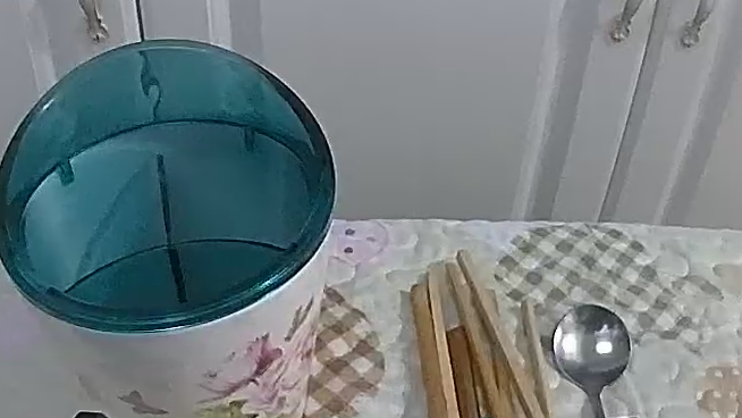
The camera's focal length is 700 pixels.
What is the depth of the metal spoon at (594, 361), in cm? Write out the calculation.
Real size ≈ 3.5 cm
Endpoints: (568, 379), (629, 339)
Size in pixels = √((629 - 568)² + (379 - 339)²) = 73 px
Depth = focal length × real size / size in pixels = 700 × 3.5 / 73 = 33.6 cm
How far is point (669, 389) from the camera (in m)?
0.317
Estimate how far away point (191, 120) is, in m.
0.277
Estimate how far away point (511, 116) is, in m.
0.622
